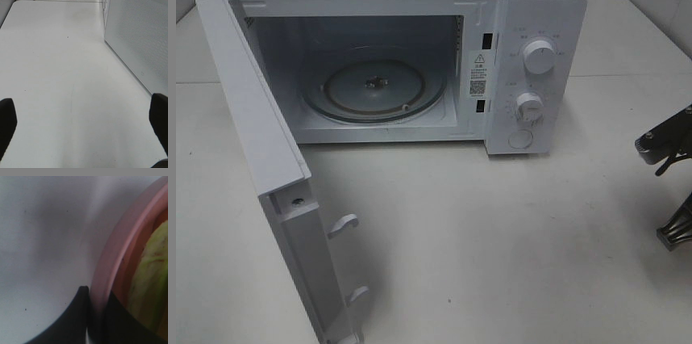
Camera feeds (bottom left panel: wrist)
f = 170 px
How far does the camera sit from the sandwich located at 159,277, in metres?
approx. 0.106 m
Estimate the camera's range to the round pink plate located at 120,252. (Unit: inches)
approx. 3.1 in
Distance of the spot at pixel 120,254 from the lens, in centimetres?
approx. 8.0 cm
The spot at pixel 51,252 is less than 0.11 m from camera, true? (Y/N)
N
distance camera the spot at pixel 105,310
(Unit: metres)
approx. 0.088 m
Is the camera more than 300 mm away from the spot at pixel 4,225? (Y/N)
N
